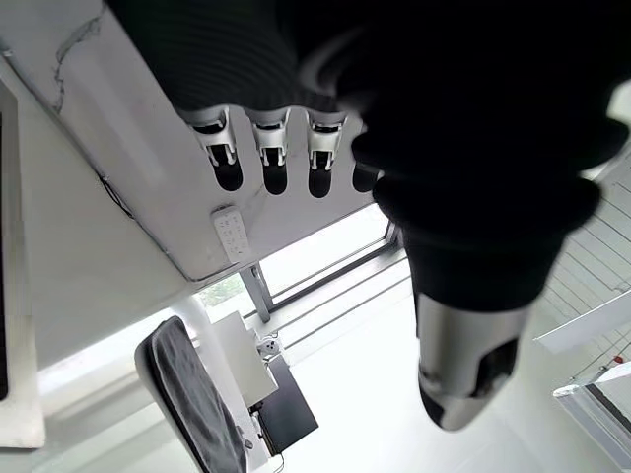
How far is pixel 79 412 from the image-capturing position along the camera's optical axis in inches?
8.50

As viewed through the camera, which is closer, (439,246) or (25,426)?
(439,246)

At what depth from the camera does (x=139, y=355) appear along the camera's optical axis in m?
0.359

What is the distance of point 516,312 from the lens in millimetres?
63

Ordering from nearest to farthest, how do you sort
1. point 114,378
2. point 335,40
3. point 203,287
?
1. point 335,40
2. point 114,378
3. point 203,287

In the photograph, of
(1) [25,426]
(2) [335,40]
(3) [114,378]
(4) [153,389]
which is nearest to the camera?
(2) [335,40]

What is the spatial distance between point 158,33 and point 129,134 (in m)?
0.590

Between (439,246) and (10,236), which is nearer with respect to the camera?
(439,246)

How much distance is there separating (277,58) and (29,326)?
0.836 feet

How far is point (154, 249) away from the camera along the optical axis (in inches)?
27.58

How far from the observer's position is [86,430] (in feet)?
0.699

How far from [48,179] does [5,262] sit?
20.9cm

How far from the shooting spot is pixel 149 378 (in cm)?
34.9

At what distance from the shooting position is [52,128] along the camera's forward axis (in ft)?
1.489

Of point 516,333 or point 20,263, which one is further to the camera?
point 20,263

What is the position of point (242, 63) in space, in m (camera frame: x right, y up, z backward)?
(-0.017, 0.040, -0.065)

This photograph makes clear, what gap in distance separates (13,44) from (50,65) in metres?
0.044

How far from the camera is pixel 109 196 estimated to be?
56.7 cm

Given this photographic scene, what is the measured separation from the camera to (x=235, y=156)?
15.0cm

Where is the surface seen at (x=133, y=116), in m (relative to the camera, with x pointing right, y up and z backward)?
(-0.318, 0.229, -0.522)

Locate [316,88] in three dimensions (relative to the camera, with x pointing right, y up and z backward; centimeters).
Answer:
(-0.1, 3.5, -6.6)

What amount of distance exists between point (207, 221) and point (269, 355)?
0.554 m

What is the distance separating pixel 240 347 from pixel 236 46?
1051mm
